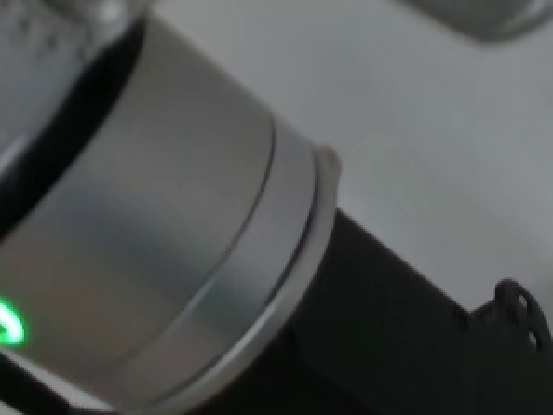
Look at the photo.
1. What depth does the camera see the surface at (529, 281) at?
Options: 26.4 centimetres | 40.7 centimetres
40.7 centimetres
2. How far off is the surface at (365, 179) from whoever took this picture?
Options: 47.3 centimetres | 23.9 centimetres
47.3 centimetres
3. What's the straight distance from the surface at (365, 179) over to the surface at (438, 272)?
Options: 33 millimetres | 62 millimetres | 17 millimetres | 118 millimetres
62 millimetres
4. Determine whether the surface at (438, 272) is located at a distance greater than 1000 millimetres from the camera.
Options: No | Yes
No
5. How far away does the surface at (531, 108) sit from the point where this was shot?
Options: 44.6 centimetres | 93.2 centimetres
44.6 centimetres
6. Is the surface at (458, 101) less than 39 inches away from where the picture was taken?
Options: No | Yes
Yes
